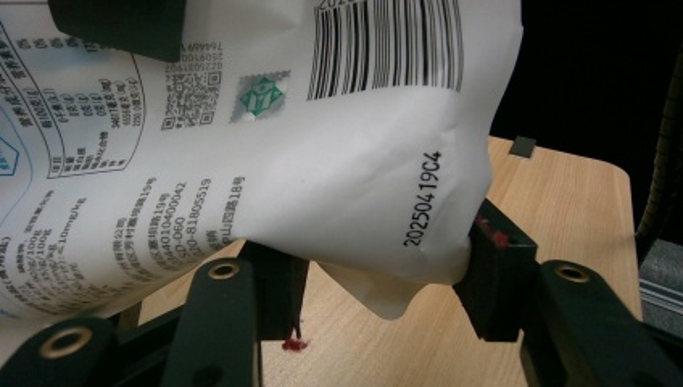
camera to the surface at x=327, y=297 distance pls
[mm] 211 millimetres.
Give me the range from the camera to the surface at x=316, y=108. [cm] 6.9 centimetres.
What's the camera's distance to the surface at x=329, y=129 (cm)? 6.6 centimetres.
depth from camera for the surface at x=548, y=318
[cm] 6.2 centimetres.
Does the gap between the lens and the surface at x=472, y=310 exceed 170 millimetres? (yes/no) No.
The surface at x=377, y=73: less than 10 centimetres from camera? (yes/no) Yes.
